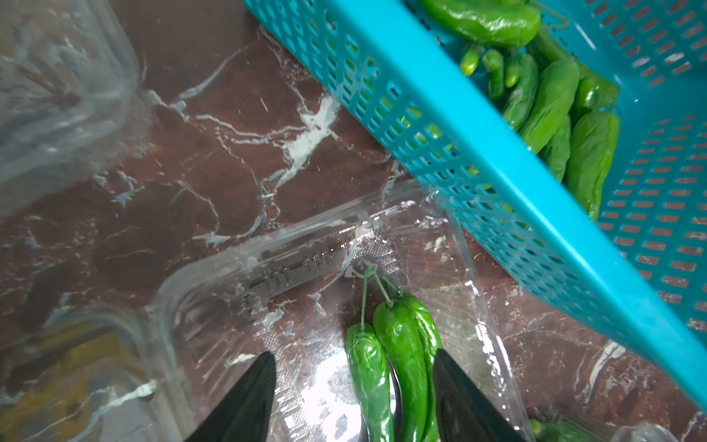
the green pepper at (595, 134) separation from fingertips: 201 mm
side offset the teal basket at (624, 278): 80 mm to the right
